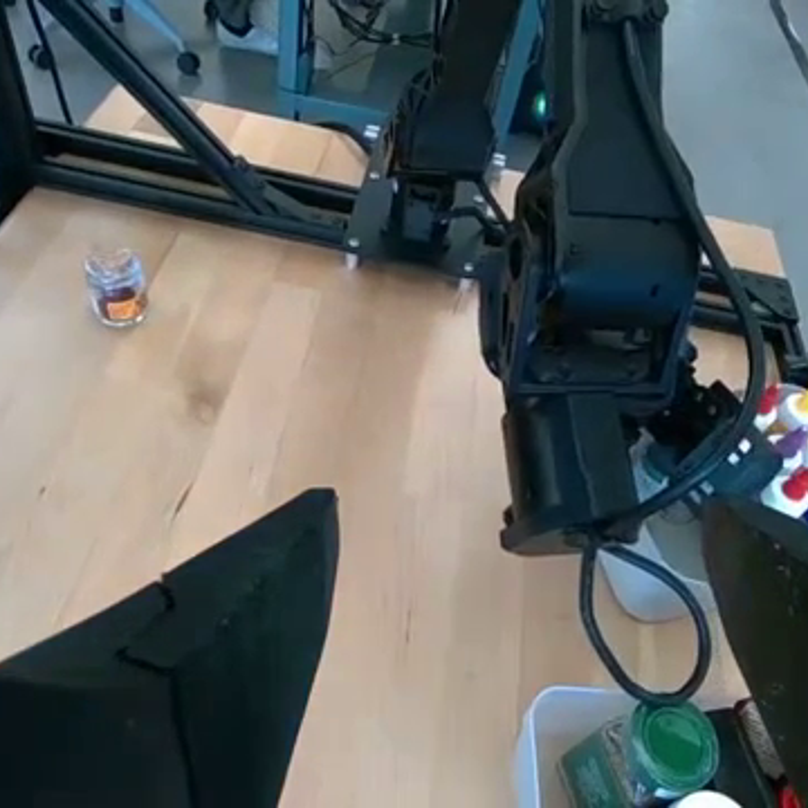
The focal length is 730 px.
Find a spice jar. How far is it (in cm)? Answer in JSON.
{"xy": [113, 265], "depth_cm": 54.3}
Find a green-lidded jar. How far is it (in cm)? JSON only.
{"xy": [647, 759], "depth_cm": 33.8}
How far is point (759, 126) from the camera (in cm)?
283.7
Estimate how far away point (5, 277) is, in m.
0.585
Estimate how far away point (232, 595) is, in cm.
7.1
